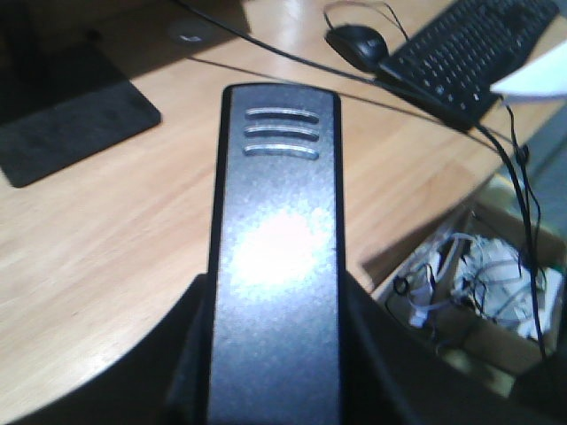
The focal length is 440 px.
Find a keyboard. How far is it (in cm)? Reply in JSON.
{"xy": [479, 40], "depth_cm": 64.7}
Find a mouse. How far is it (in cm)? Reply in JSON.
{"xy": [359, 43], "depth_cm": 60.5}
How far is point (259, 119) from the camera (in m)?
0.106
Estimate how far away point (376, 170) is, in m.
0.504
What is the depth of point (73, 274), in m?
0.378
